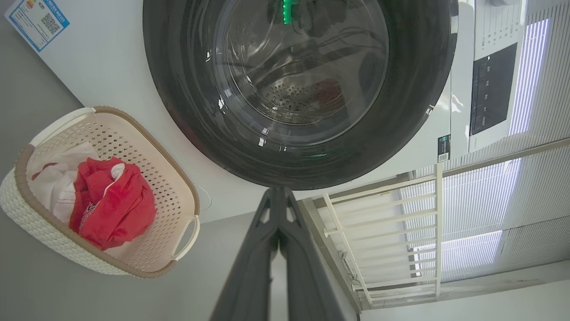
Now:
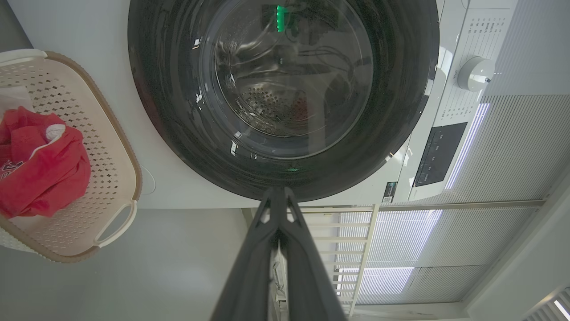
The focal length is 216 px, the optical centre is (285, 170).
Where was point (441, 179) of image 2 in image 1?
[504, 118]
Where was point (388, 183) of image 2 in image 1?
[439, 139]
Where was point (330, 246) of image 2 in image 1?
[397, 225]
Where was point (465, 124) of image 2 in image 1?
[514, 45]
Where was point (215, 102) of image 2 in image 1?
[237, 104]
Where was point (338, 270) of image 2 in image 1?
[412, 249]
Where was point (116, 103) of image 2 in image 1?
[160, 135]
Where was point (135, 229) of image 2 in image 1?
[204, 242]
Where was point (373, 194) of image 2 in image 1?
[425, 155]
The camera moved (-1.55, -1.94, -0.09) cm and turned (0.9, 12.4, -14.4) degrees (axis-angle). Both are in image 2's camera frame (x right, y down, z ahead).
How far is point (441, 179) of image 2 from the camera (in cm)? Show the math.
Match in image 1: (504, 118)
Lens distortion: too large to triangulate
Depth by eye ≈ 52.0 cm
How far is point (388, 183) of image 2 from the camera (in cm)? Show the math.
Match in image 1: (439, 139)
Lens distortion: small
Corrected for the turn = (439, 139) rotated by (-0.9, -12.4, 14.4) degrees = (379, 175)
Parallax in x = 379 − 388 = -9 px, too small to triangulate
Depth by eye ≈ 51.4 cm
